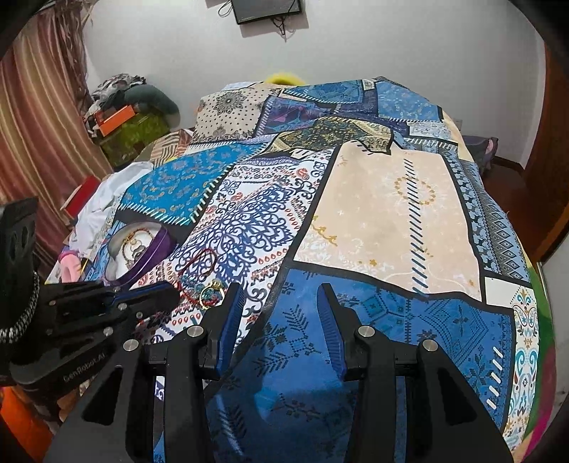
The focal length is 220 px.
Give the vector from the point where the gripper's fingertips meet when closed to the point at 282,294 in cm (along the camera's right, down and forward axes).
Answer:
(0.3, 0.3, 1.8)

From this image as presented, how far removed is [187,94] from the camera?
132.9 centimetres

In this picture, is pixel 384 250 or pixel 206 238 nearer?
pixel 384 250

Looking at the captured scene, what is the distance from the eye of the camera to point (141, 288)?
14.1 centimetres

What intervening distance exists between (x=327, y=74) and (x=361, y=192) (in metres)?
1.307

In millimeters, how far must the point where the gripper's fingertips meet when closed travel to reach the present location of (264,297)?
22

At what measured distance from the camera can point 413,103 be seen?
463 mm

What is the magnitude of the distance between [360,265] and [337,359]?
0.089m

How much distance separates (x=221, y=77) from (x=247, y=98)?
98.9 cm

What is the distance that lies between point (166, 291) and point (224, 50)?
1560 mm

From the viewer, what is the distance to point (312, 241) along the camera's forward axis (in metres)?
0.173

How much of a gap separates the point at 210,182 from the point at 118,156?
1.624 meters

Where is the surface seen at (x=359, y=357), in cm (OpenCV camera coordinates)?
(3.0, 4.4, 6.7)

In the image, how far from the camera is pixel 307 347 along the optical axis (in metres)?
0.113

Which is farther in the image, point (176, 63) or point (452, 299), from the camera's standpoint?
point (176, 63)

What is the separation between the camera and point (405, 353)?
0.213 feet

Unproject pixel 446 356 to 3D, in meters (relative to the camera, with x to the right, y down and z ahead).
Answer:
(0.063, 0.045, 0.054)

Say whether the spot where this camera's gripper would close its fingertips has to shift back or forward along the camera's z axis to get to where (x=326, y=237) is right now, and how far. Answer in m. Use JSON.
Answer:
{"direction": "forward", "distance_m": 0.046}

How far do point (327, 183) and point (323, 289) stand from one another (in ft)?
0.450

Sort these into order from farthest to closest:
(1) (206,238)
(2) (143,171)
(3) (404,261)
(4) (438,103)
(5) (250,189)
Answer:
(4) (438,103) → (2) (143,171) → (5) (250,189) → (1) (206,238) → (3) (404,261)

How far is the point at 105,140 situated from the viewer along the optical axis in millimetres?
1175

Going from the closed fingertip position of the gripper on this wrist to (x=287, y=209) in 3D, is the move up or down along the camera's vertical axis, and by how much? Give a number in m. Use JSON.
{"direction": "up", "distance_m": 0.060}

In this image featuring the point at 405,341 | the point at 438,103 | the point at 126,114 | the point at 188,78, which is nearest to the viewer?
the point at 405,341

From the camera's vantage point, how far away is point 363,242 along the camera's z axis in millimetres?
166

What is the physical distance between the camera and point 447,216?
0.181 m

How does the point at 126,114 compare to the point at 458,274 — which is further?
the point at 126,114

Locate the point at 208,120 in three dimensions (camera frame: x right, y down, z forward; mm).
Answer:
(-205, -346, 573)
